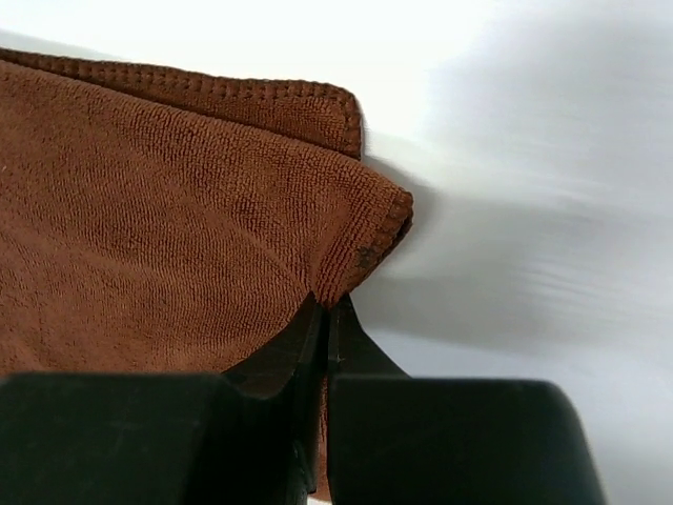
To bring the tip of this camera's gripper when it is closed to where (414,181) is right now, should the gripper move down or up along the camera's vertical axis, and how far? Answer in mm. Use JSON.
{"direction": "up", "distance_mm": 41}

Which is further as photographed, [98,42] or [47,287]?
[47,287]

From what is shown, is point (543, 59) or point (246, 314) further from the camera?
point (246, 314)

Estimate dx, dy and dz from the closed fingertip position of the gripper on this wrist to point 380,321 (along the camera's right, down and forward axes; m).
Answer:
(0.019, 0.008, 0.005)

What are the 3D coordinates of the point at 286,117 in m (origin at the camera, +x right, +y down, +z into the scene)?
(-0.019, -0.042, 0.130)

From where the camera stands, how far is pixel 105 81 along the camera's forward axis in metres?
0.137

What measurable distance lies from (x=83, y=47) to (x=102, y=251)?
7.1cm

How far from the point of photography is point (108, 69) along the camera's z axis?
135mm

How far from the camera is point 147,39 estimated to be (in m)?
0.131

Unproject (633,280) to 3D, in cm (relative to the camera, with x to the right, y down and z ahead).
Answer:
(9.3, 1.0, 13.2)

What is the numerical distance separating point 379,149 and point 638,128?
0.244ft

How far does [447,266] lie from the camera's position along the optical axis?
5.56 inches

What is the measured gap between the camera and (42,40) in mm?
137

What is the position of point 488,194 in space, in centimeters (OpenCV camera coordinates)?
(4.5, -1.7, 13.0)

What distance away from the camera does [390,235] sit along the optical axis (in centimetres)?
12.7

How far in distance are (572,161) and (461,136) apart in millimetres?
34

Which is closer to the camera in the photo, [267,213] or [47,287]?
[267,213]

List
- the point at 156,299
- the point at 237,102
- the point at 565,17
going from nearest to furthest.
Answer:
the point at 565,17 → the point at 237,102 → the point at 156,299

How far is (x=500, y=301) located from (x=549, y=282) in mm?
17

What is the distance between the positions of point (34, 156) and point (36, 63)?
1.24 inches

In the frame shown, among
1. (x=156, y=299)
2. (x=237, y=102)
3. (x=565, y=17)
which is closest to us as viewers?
(x=565, y=17)

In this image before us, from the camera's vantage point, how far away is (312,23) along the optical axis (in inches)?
4.75

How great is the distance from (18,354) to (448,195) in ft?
0.661

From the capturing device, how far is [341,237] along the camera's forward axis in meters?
0.130

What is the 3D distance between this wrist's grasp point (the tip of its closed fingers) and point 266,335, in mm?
27

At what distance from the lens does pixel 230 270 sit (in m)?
0.148

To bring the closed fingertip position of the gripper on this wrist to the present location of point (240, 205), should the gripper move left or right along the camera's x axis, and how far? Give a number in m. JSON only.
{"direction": "left", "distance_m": 0.029}
